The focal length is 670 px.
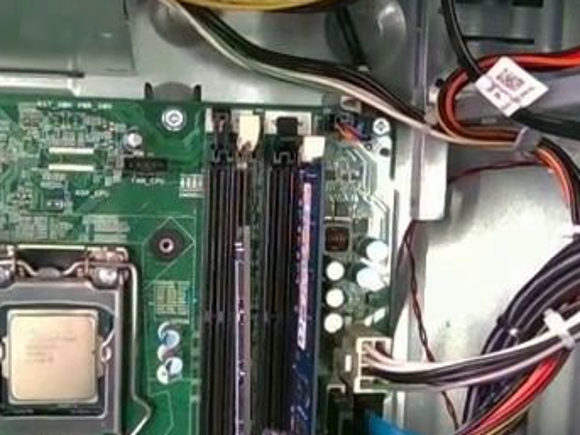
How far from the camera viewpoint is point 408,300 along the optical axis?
259 mm

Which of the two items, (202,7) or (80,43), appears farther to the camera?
(202,7)

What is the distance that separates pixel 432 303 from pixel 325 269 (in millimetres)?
55

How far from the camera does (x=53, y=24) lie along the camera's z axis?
0.465 ft

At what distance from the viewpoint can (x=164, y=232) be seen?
0.23 meters

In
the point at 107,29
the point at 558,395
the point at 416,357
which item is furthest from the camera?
the point at 558,395

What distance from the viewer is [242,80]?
0.770 ft

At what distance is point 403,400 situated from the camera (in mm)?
260

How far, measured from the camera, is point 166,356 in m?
0.23

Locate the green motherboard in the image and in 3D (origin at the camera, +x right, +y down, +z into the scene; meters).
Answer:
(76, 159), at (-0.072, -0.019, 0.220)

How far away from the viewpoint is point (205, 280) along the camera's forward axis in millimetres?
230

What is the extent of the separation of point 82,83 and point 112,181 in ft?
0.12

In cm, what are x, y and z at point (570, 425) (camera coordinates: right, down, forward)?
(11.4, 8.5, 28.8)

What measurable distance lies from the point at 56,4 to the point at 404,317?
0.18 m

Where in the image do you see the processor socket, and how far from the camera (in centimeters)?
(54, 357), 21.8 centimeters

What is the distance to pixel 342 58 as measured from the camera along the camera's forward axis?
24.2cm

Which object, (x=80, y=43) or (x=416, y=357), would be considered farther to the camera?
(x=416, y=357)

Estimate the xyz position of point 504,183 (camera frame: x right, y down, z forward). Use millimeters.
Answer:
(82, -13, 269)

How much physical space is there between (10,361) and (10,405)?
1.6 centimetres
